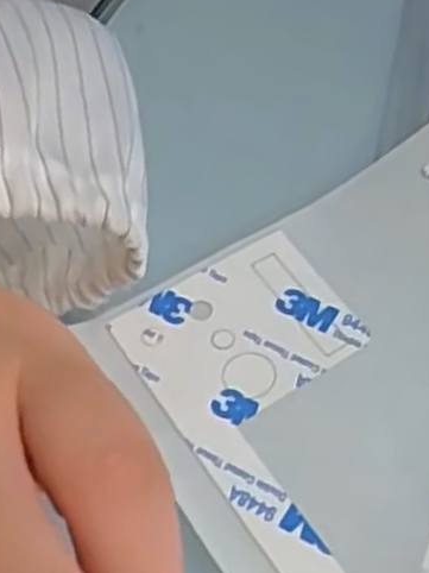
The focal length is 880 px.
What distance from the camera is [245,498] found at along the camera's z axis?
162 millimetres

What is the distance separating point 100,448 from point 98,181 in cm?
6.5

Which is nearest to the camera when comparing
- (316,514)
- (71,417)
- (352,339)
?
(71,417)

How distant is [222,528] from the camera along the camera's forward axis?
0.159 m

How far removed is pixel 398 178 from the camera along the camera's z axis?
0.202m

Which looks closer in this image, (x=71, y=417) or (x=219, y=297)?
(x=71, y=417)

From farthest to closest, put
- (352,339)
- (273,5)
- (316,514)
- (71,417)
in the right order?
(273,5) > (352,339) > (316,514) > (71,417)

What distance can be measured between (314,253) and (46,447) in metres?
0.092

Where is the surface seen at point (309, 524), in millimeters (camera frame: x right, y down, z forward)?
(17, 44, 158)

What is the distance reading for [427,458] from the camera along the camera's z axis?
6.44 inches

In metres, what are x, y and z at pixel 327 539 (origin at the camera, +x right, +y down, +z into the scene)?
(0.021, 0.046, 0.157)

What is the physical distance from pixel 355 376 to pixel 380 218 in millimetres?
40

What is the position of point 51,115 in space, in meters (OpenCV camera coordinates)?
(-0.030, -0.031, 0.171)

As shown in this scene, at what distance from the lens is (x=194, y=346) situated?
0.183 m

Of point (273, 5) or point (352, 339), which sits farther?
point (273, 5)

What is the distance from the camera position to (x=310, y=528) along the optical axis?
0.158 meters

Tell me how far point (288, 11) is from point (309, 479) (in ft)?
1.118

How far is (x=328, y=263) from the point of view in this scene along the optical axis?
19.3 cm

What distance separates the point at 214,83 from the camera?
49.9cm

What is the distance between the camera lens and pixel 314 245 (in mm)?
196

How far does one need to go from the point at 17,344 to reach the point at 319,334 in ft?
0.231
